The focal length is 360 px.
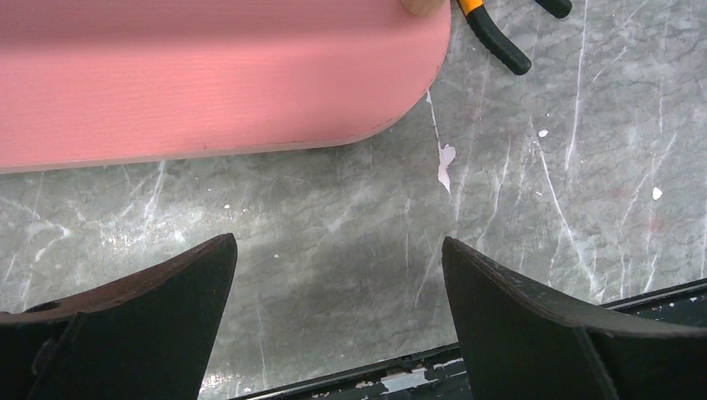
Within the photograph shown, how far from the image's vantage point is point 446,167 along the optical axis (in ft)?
0.844

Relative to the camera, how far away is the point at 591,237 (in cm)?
27.0

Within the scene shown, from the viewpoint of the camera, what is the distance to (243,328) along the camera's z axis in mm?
225

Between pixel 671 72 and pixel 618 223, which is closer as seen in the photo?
pixel 618 223

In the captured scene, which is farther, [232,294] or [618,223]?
[618,223]

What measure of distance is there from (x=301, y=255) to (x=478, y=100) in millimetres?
170

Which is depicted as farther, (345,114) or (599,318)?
(345,114)

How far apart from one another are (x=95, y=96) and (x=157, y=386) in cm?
17.6

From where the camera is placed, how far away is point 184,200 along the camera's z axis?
0.227 m

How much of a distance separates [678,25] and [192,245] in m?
0.422

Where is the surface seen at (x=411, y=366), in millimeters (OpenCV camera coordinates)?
(39, 111, 239)

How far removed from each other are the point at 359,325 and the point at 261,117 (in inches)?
5.70

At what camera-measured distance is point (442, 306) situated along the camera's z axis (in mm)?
246

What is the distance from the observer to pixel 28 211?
0.212m

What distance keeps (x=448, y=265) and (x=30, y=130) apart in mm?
224

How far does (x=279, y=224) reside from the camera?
0.770 feet

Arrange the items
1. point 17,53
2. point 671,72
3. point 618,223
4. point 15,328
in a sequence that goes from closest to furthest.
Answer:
point 15,328
point 17,53
point 618,223
point 671,72

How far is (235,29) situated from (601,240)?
295mm

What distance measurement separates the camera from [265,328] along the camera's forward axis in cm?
22.7

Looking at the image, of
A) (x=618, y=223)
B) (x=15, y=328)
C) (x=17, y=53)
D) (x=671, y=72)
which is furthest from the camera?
(x=671, y=72)

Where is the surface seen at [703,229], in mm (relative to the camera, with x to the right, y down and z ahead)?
(280, 24, 287)

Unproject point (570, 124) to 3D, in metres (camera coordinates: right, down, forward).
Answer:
(0.167, -0.058, 0.277)

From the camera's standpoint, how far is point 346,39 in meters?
0.225
